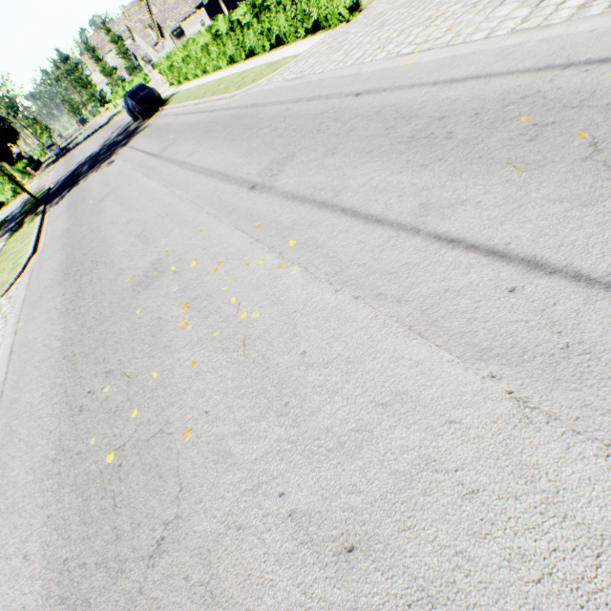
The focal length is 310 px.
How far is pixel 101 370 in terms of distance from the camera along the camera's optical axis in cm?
390

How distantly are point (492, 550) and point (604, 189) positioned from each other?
8.42 ft

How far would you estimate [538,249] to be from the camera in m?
2.22

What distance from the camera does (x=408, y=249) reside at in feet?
9.18

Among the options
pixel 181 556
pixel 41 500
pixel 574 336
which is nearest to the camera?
pixel 574 336

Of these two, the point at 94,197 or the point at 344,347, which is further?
the point at 94,197

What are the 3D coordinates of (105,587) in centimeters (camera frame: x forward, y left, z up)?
(215, 141, -198)

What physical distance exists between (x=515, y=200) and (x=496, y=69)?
269cm

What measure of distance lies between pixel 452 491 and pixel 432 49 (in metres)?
6.79

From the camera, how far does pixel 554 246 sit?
2184 mm

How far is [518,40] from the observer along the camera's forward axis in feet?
13.7

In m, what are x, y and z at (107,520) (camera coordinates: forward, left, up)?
(2.48, 1.61, -1.75)

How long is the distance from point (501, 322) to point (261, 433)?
188cm

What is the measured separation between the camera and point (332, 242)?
11.0 ft

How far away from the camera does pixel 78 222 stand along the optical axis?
10.1 m

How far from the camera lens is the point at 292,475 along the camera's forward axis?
203cm

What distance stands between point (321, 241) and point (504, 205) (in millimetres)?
1755

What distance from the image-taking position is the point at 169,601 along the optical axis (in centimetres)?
191

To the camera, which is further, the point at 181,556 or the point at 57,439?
the point at 57,439

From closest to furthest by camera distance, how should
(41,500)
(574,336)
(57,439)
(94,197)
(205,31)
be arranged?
(574,336) < (41,500) < (57,439) < (94,197) < (205,31)

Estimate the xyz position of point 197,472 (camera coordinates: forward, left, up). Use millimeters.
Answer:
(2377, 843, -1296)

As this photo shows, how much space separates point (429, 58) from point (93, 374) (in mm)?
7147

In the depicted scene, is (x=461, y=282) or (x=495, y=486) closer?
(x=495, y=486)
